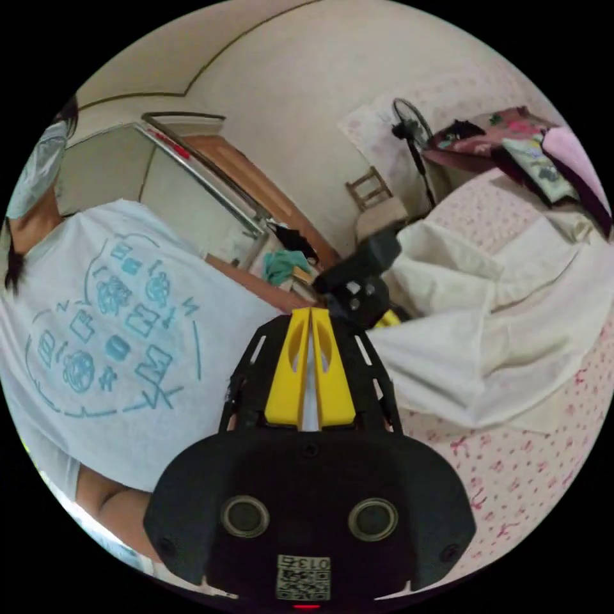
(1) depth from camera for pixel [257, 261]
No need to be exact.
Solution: 33 inches
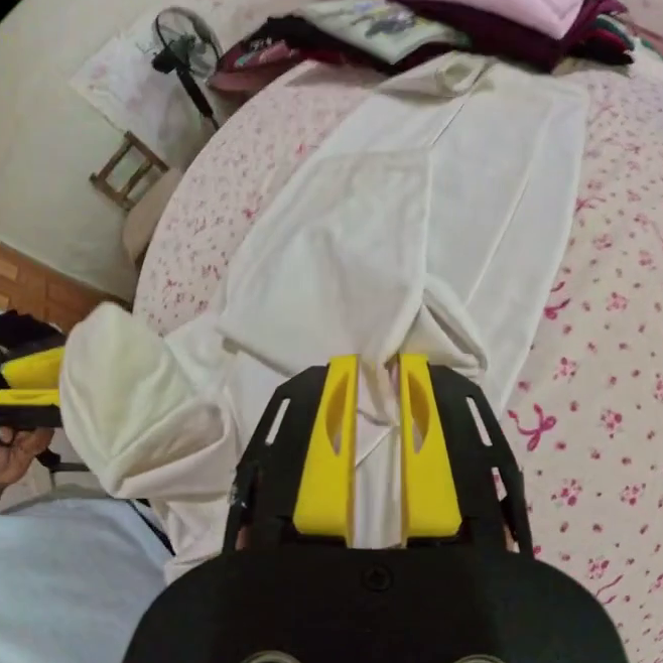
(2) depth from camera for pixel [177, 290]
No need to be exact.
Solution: 13 inches
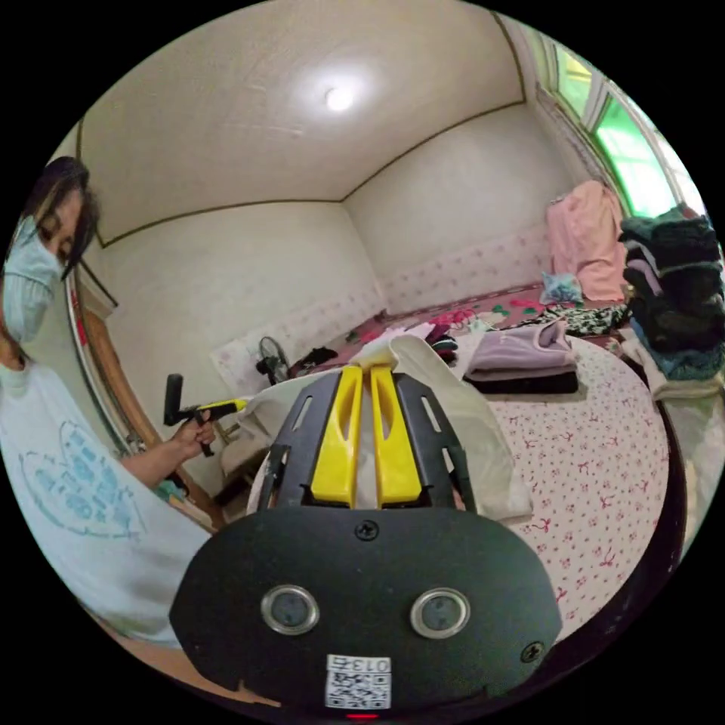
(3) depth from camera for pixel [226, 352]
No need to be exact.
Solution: 71 inches
